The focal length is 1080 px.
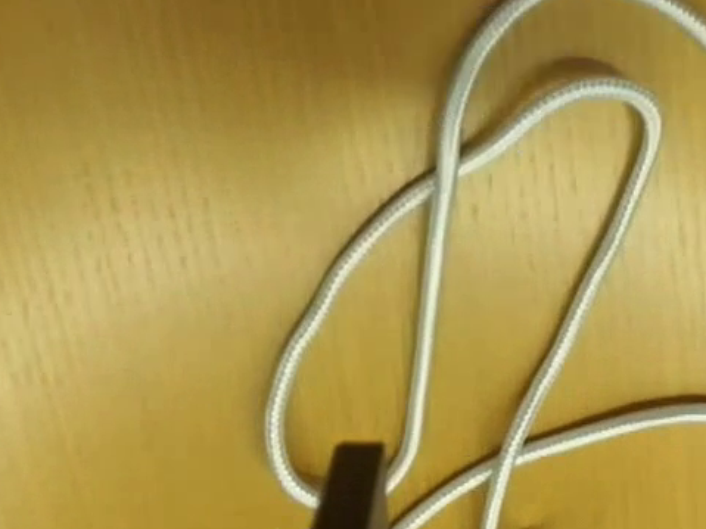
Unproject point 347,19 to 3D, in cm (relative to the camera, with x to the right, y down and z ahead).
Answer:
(-0.1, -6.9, 31.4)

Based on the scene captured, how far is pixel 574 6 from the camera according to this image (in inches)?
12.41

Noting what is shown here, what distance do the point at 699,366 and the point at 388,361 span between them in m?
0.104

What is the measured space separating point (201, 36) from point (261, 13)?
1.8cm

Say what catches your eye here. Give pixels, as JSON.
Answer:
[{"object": "white ropes", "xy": [431, 299]}]

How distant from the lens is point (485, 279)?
33.7 centimetres

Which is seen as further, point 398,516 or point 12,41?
point 398,516

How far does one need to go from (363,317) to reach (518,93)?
83mm

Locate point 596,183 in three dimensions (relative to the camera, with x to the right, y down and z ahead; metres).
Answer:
(0.075, -0.025, 0.328)

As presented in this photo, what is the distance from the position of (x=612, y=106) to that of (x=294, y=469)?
0.502 feet

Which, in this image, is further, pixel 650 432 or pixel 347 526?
pixel 650 432

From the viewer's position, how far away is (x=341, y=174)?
0.327 meters

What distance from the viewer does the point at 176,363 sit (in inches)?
13.44

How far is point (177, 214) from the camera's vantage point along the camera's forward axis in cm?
32.8

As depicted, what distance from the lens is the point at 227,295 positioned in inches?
13.22

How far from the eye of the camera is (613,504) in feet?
1.190

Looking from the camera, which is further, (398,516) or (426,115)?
(398,516)

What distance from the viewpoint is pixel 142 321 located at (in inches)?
13.26
